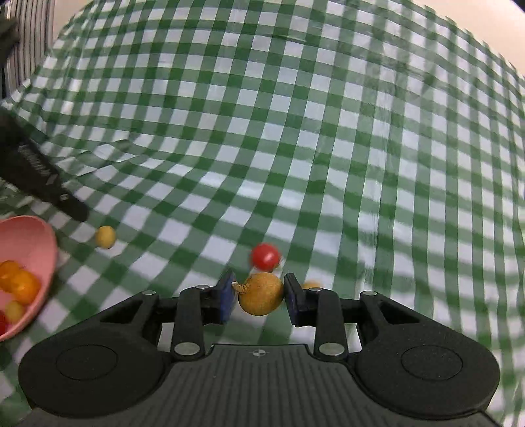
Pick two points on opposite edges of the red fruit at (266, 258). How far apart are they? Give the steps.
True size ≈ 3.3 cm
Edges: (251, 252), (279, 263)
Size in the image = √((279 - 251)² + (263 - 252)²) = 30 px
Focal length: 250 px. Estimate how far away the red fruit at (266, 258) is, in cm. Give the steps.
Depth = focal length · true size / size in the image = 250 · 3.3 / 30 = 27.5 cm
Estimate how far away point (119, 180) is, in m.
0.345
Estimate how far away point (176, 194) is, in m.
0.335
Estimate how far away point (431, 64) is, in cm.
31.8
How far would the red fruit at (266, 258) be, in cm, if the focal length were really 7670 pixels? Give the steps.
Depth = focal length · true size / size in the image = 7670 · 3.3 / 30 = 843.7 cm
